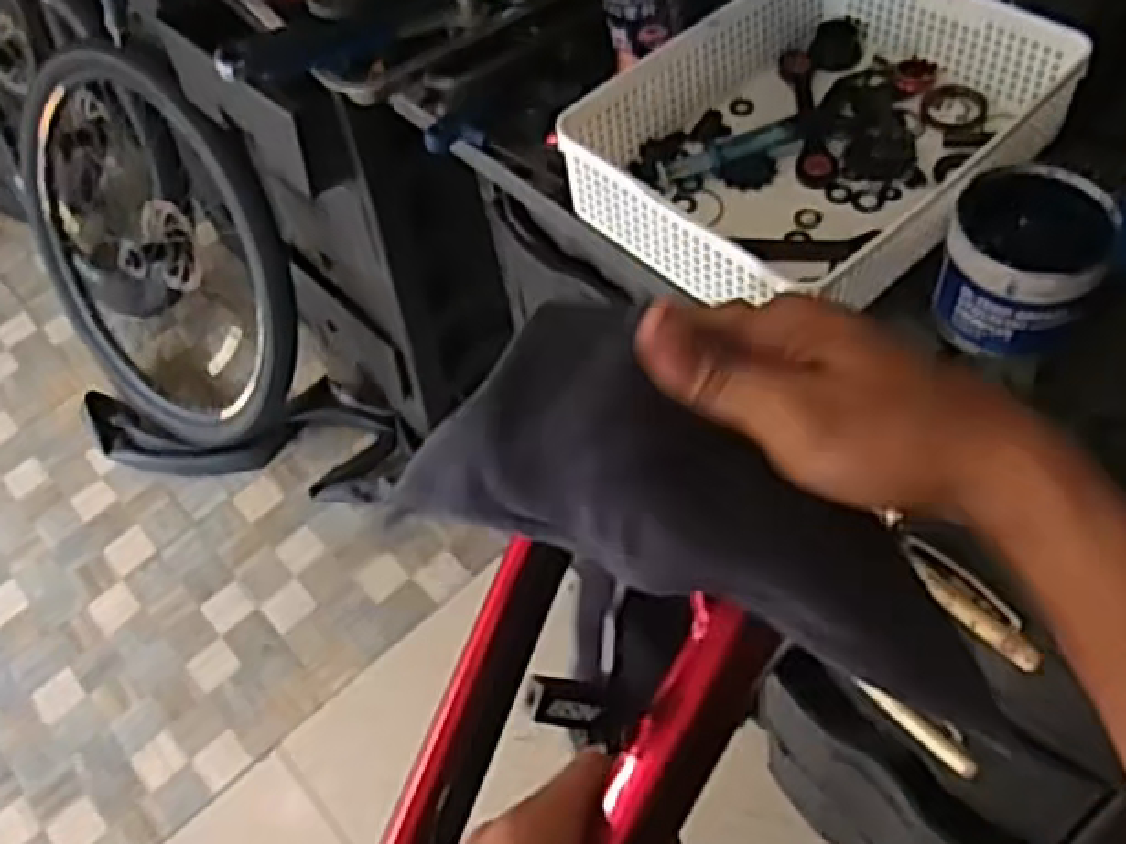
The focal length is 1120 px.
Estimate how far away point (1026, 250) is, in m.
0.707
